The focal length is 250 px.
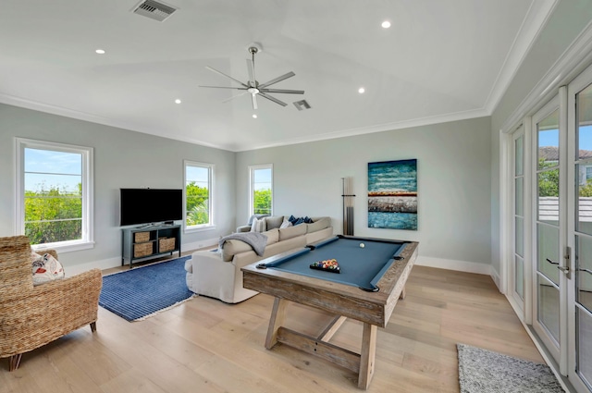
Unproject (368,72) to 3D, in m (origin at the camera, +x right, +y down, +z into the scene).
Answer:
(1.05, -1.78, 3.58)

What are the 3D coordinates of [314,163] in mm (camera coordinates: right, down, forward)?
(478, -840, 6262)

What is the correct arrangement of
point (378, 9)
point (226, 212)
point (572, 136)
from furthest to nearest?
point (226, 212) > point (378, 9) > point (572, 136)

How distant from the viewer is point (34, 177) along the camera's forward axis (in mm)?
4238

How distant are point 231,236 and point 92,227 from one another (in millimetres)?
3306

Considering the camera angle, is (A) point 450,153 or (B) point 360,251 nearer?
(B) point 360,251

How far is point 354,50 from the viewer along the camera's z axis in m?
3.06

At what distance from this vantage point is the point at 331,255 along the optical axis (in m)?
2.76

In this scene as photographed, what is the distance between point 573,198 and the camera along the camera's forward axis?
5.72 feet

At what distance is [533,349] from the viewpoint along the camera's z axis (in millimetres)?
2293

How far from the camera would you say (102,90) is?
3.90 meters

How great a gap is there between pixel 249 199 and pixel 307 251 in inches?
192

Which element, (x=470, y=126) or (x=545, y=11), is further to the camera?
(x=470, y=126)

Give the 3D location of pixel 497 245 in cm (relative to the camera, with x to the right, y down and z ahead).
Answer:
(319, 78, 394)

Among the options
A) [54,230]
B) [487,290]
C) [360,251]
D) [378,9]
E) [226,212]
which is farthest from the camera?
[226,212]

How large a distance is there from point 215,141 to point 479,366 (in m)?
6.84

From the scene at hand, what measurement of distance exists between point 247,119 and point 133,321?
425 centimetres

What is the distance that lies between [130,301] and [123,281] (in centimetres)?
101

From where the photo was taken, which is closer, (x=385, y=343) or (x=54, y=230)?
(x=385, y=343)

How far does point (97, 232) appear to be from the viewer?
484 centimetres

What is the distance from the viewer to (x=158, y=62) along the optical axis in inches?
131

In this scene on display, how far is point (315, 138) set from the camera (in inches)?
245

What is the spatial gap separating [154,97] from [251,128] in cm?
226
